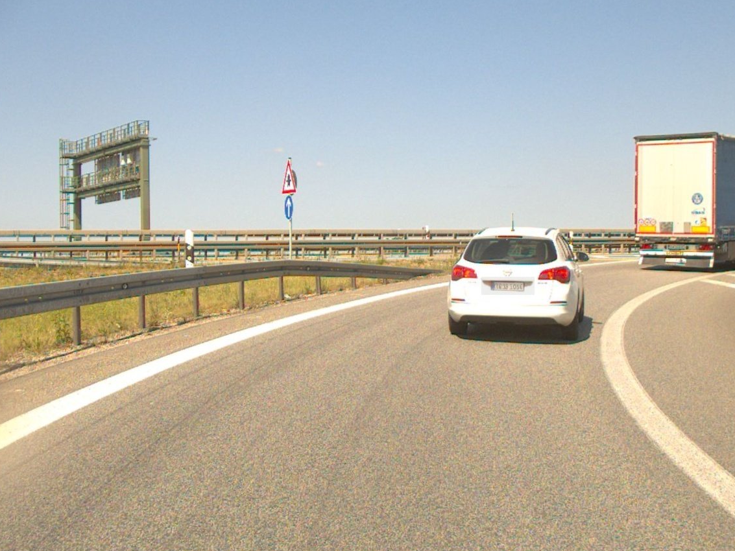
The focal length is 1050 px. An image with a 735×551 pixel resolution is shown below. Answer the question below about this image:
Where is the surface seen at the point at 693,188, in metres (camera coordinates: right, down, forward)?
(9.82, -2.50, 31.91)

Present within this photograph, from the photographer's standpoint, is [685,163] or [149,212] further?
[149,212]

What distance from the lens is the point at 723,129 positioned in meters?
32.3

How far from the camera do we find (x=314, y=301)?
18915 millimetres

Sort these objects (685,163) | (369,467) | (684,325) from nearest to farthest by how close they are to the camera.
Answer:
(369,467) < (684,325) < (685,163)

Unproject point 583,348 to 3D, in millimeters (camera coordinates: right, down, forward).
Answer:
(2664, 857, 13113)

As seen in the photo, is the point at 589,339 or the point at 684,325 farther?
the point at 684,325

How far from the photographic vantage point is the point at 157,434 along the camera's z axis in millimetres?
7236

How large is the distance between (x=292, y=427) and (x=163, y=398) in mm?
1415

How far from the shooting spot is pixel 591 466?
6.87m

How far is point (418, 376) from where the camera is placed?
10.3m

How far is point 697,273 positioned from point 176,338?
66.9 ft

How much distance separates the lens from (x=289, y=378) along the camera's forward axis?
9932 millimetres

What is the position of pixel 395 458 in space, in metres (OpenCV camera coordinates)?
(0.18, 1.14, 6.90)

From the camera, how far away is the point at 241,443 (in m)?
7.06

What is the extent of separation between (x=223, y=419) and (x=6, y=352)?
4.30 meters

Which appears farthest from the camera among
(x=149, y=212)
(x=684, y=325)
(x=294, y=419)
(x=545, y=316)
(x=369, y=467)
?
(x=149, y=212)

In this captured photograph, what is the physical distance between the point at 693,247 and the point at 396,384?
2422 centimetres

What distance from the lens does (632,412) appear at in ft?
28.9

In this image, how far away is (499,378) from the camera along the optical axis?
10.4 m

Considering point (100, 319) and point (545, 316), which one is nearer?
point (545, 316)

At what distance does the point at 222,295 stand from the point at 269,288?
6.32 ft

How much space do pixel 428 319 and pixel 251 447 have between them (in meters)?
9.37
